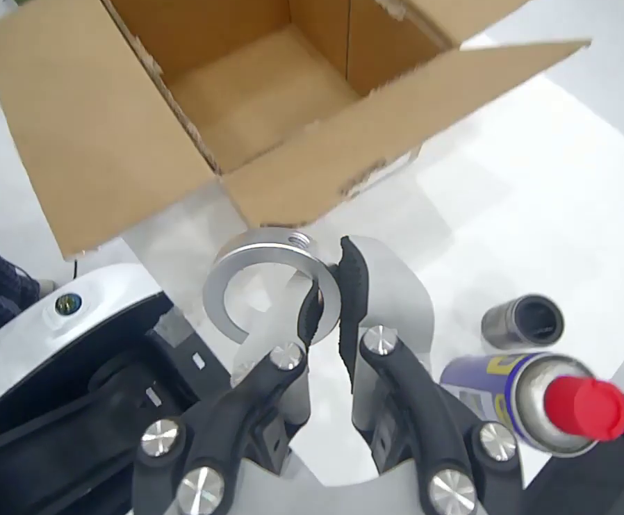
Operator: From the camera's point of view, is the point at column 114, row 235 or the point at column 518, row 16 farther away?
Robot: The more distant is the point at column 518, row 16.
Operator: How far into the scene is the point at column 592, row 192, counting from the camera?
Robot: 0.395 m.
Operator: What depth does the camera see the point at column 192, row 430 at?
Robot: It's 0.075 m away.
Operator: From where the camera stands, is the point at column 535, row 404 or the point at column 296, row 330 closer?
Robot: The point at column 296, row 330, by the look of it.
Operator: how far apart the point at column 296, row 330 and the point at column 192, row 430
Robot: Close to 0.036 m.
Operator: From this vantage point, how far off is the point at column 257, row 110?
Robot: Estimated at 0.465 m.
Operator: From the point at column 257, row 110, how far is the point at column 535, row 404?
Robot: It comes to 0.457 m.
